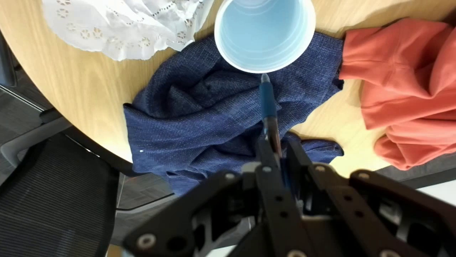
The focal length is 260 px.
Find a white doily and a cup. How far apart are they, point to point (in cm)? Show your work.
White doily: pixel (127, 29), depth: about 35.4 cm
Cup: pixel (265, 28), depth: about 31.7 cm
Gap across the image: about 18.2 cm
Depth gap = 35.4 - 31.7 = 3.7 cm
Total distance = sqrt(gap across the image^2 + depth gap^2) = sqrt(18.2^2 + 3.7^2) = 18.6 cm
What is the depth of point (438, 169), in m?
2.136
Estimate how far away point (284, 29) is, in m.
0.296
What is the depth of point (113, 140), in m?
0.573
